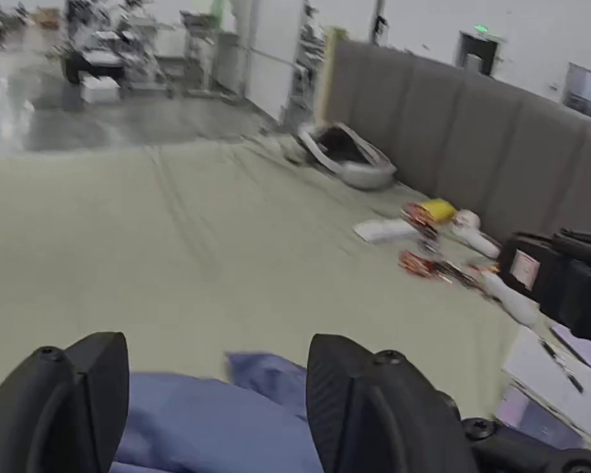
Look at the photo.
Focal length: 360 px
### Determine whether pixel (359,146) is positioned at a distance of less than 70 cm from the camera. Write 1 for yes and 0 for no.
0

### Looking at this photo, what's the depth of pixel (165,89)? Measure in cm. Roughly is fine.
About 353 cm from the camera.

### Find the real distance, not the image one, between pixel (256,207) and pixel (345,362). Measure in cm. Roughly is fine.
I'd say 66 cm.

### Estimate the distance between the camera and pixel (290,181). Measure in cm. Roughly is fine.
88 cm from the camera.

